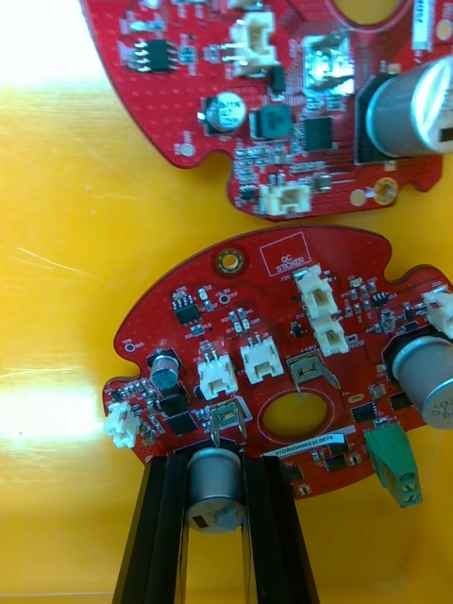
Let me know whether the board at x=283, y=311 is farther from the camera than 12cm. (Y/N)
N.
Depth estimate for the point at x=265, y=87, please.
Roughly 7.3cm.
Is the point at x=284, y=366 set back farther from the camera than the point at x=97, y=24? (Y/N)
Y.
how far apart the point at x=340, y=213 and the board at x=283, y=311
Close to 2.7cm.
Depth reading at the point at x=43, y=287?
Around 9.2cm.
